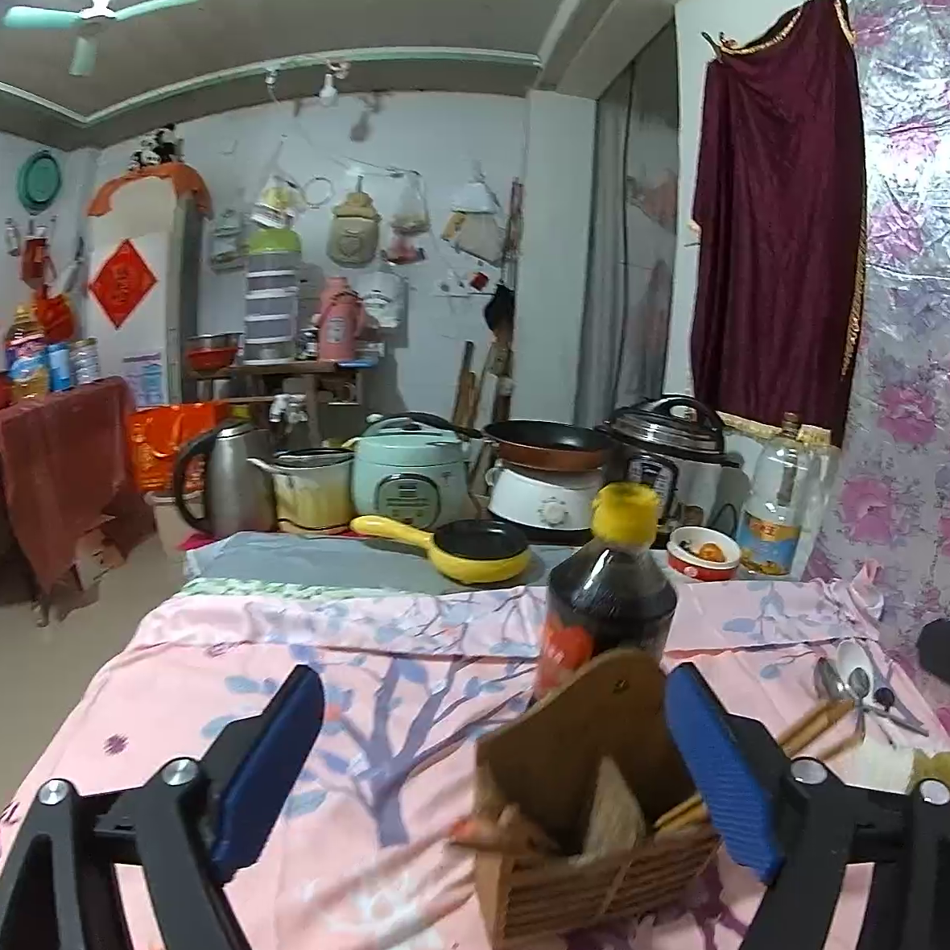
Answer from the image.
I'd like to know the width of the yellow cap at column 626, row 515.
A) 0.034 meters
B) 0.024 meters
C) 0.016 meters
A)
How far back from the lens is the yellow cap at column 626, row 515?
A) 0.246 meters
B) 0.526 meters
A)
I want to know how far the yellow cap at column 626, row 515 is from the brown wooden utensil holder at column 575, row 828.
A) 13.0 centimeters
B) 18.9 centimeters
B)
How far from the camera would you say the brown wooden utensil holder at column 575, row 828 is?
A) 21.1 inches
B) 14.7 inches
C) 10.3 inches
C)
